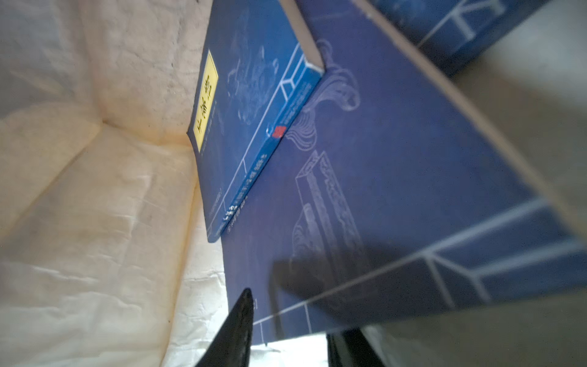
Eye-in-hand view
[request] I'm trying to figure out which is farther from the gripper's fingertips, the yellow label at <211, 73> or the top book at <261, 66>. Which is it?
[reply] The yellow label
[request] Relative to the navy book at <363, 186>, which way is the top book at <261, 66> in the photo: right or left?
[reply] Left
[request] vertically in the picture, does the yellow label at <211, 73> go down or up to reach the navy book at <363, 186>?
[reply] Down
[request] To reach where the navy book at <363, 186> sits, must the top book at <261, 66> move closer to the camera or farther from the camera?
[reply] Closer
